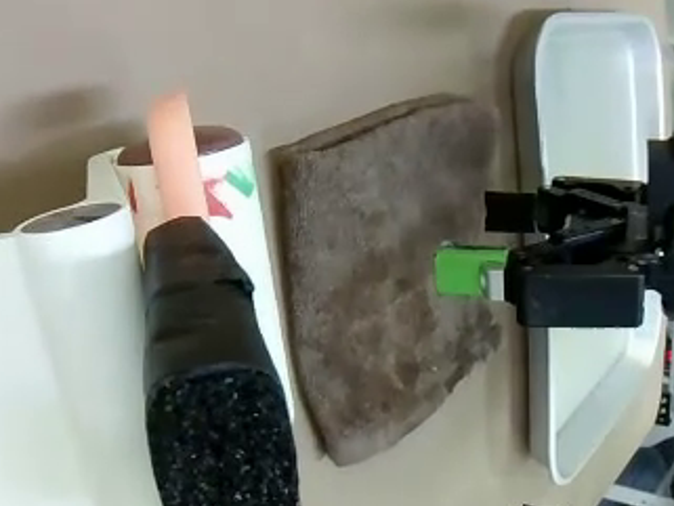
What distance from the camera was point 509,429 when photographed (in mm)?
546

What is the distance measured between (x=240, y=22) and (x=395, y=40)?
0.365 feet

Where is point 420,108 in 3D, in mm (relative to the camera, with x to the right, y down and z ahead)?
(45, -78, 400)

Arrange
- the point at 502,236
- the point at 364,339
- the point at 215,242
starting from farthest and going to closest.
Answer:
the point at 502,236 → the point at 364,339 → the point at 215,242

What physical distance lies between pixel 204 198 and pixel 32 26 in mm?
92

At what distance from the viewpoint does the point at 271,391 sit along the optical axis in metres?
0.104

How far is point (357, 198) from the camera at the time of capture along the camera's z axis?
354 millimetres

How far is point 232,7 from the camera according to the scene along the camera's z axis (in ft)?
0.987

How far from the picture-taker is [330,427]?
356 millimetres

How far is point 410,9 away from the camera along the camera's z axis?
400mm

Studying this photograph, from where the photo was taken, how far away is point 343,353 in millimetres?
358

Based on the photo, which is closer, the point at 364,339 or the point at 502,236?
the point at 364,339

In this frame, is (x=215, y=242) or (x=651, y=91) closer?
(x=215, y=242)

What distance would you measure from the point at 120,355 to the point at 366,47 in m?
0.255

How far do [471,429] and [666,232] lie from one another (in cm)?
22.3

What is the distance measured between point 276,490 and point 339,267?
9.61 inches

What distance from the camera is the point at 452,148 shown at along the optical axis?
42.0 cm

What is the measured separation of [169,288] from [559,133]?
1.618ft

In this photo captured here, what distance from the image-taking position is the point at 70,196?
249 mm

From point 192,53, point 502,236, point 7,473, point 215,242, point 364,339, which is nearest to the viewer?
point 215,242

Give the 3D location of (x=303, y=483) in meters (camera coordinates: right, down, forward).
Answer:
(-0.016, 0.113, 0.361)

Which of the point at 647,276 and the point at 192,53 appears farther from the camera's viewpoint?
the point at 647,276

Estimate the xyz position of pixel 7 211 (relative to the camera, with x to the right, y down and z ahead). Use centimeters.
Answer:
(-10.6, -1.6, 23.0)
